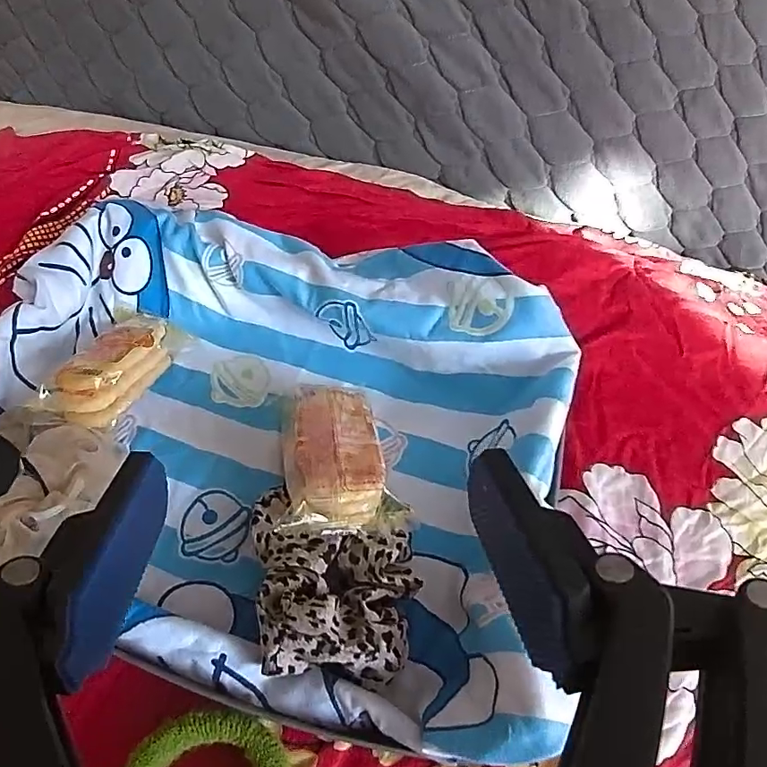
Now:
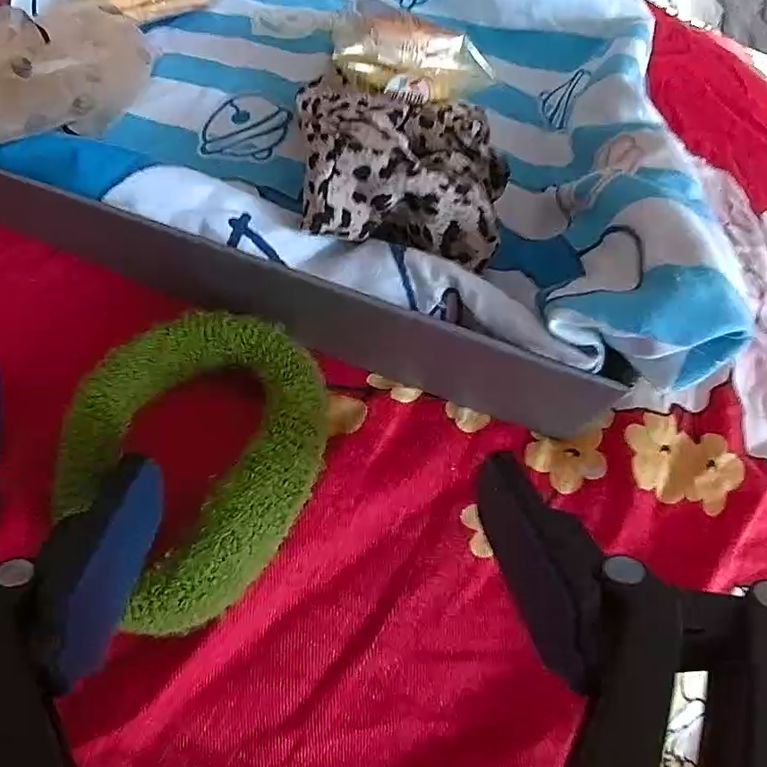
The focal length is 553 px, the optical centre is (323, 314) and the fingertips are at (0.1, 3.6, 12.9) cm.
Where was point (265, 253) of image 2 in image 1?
[238, 682]
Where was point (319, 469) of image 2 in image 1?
out of view
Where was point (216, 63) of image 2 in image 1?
[183, 443]
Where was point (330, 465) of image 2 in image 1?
out of view
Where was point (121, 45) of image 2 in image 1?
[100, 459]
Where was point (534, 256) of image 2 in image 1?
[438, 646]
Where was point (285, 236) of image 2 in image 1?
[251, 670]
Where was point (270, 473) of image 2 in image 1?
out of view
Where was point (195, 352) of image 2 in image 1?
[199, 743]
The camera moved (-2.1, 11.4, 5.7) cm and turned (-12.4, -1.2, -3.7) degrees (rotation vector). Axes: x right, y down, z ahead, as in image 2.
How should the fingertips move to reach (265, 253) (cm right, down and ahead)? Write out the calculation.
Same point in image 1: (238, 682)
Lens distortion: too large to triangulate
Estimated depth ≈ 14.5 cm
Right of the camera = (x - centre x) * depth / focal length = (265 - 323) * 14.5 / 553 = -1.5 cm
Down from the camera = (y - centre y) * depth / focal length = (253 - 314) * 14.5 / 553 = -1.6 cm
From the fingertips = (right, down, depth) - fingertips = (-1.5, -1.6, 14.5) - (0.1, 3.6, 12.9) = (-1.6, -5.2, 1.6) cm
If I closed now, would that point be between the fingertips? no
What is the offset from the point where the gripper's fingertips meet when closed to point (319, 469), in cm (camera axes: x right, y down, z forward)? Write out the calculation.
Same point in image 1: out of view, so can't triangulate
Estimated depth ≈ 13.8 cm
Right of the camera = (x - centre x) * depth / focal length = (319 - 323) * 13.8 / 553 = -0.1 cm
Down from the camera = (y - centre y) * depth / focal length = (469 - 314) * 13.8 / 553 = 3.9 cm
From the fingertips = (right, down, depth) - fingertips = (-0.1, 3.9, 13.8) - (0.1, 3.6, 12.9) = (-0.2, 0.3, 0.9) cm
If I closed now, would that point be between the fingertips? maybe
